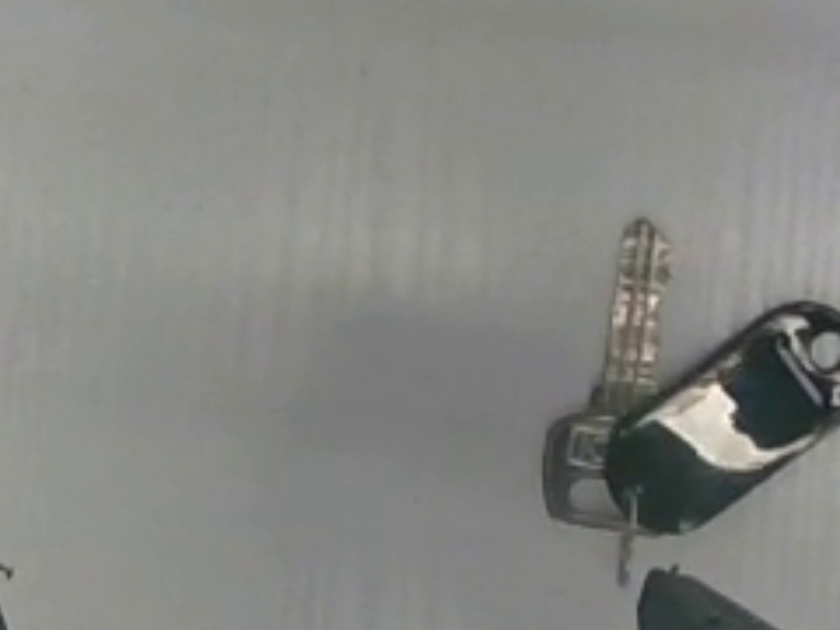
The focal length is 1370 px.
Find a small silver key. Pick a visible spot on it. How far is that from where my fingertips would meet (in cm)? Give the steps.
Where the fingertips would meet: pixel (320, 607), depth ≈ 14.9 cm
Small silver key: pixel (582, 498), depth ≈ 23.2 cm
Forward = object depth - fingertip depth = 23.2 - 14.9 = 8.3 cm
Right of the fingertips ≈ 4.4 cm
Down from the fingertips ≈ -0.9 cm
Distance = √(forward² + right² + down²) = √(8.3² + 4.4² + (-0.9)²) = 9.4 cm
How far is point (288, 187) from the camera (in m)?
0.232
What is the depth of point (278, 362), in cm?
23.7
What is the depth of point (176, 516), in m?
0.243
